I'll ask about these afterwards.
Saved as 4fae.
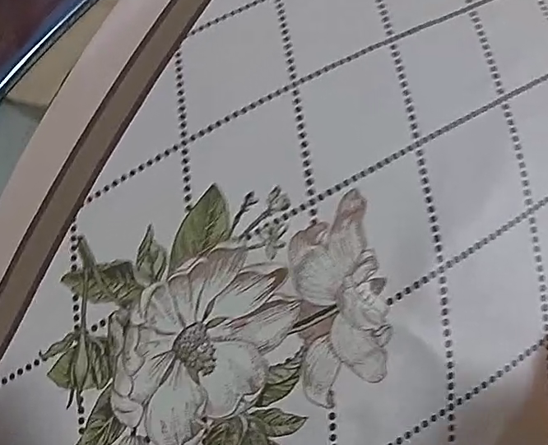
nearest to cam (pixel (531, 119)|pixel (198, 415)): Pixel (198, 415)
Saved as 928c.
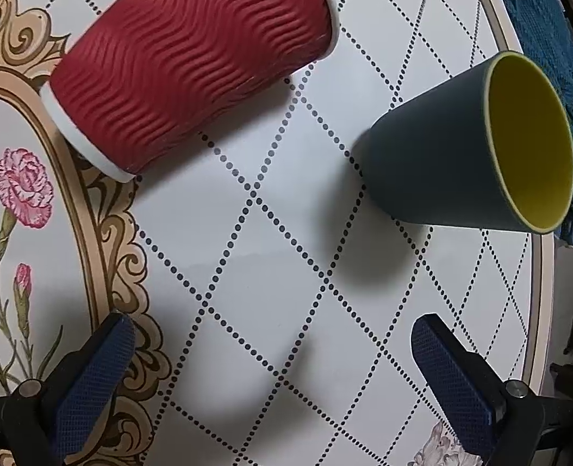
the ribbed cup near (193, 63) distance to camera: 10.4 cm
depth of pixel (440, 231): 21.5 cm
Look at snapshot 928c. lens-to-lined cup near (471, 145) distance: 9.9 cm
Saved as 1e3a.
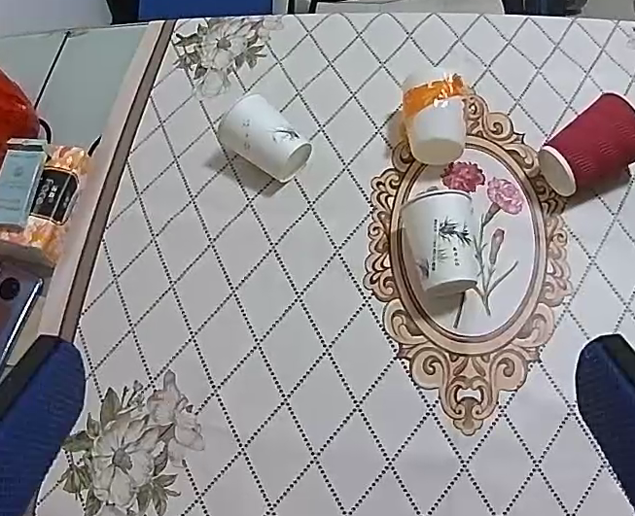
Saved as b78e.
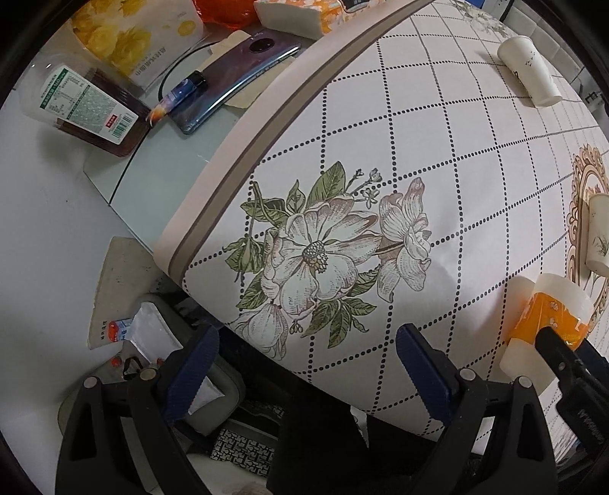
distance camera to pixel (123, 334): 51.0 cm
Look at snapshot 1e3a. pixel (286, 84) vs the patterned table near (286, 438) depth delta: 19.3 cm
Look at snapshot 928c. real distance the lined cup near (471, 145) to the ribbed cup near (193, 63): 10.0 cm
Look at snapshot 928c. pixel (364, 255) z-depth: 19.9 cm
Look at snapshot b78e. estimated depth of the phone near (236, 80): 18.5 cm
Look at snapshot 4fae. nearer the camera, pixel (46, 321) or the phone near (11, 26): Pixel (46, 321)
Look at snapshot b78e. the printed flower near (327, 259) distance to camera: 17.7 cm
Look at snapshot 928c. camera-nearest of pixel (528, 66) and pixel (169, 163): Pixel (528, 66)
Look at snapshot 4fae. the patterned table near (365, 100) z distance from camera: 26.0 cm
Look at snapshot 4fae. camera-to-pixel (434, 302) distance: 23.3 cm
